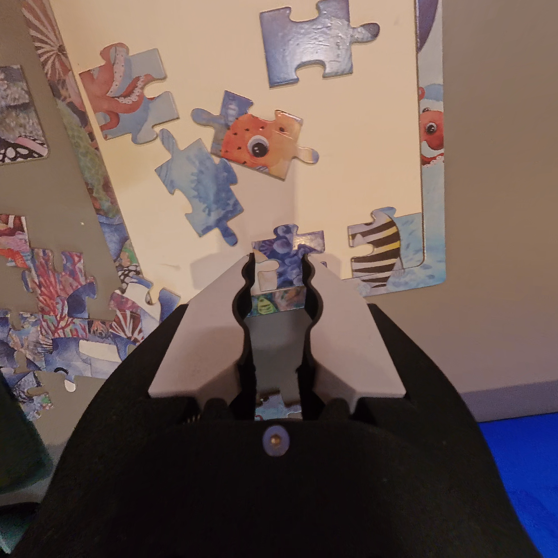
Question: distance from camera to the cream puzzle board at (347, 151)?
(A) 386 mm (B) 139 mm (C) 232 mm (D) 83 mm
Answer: (B)

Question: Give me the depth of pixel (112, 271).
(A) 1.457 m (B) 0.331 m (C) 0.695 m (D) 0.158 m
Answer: (D)

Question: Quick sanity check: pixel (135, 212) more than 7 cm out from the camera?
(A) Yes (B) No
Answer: (A)

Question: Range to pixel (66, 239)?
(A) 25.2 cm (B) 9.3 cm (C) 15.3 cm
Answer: (C)

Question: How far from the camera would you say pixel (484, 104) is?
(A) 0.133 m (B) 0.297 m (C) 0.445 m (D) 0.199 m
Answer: (A)

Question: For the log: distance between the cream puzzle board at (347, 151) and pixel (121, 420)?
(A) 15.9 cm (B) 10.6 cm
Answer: (A)

